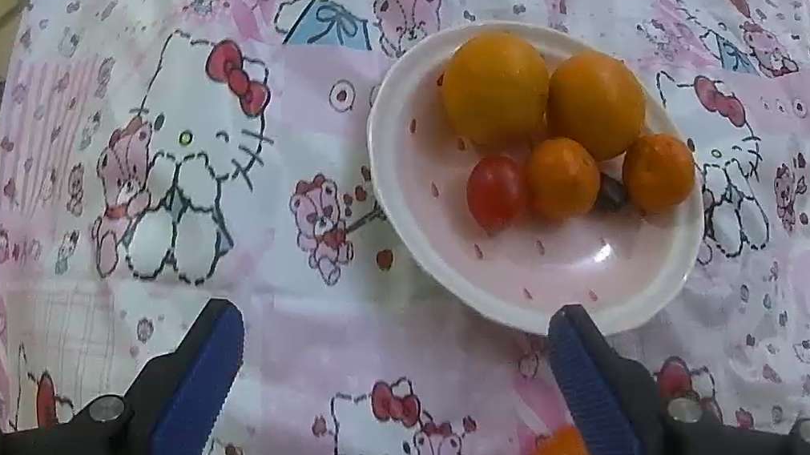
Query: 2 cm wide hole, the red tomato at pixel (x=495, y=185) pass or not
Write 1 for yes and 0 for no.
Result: 0
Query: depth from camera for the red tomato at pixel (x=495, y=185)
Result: 23.9 cm
